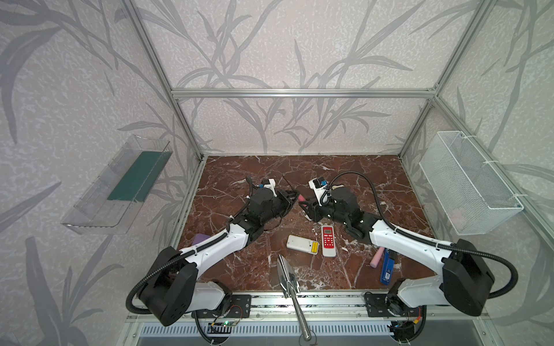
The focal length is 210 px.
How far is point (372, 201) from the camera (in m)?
1.055
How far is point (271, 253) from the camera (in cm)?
88.3
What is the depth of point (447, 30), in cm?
80.2
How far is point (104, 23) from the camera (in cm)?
65.2
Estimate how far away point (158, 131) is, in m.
0.929
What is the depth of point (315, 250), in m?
0.882
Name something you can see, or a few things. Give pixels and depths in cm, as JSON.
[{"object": "blue lighter", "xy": [387, 264], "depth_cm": 81.6}, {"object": "white wire basket", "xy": [476, 199], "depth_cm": 63.8}]
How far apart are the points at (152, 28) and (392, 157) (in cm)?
128.7
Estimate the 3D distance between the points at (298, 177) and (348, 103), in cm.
45.3
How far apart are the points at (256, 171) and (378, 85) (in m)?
0.741
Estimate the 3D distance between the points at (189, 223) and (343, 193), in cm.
73.1
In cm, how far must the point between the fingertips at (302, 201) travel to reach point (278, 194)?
11.5
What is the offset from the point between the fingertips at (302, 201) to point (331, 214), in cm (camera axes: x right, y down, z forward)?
9.1, 3.0, -10.9
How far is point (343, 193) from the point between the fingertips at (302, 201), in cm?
21.3
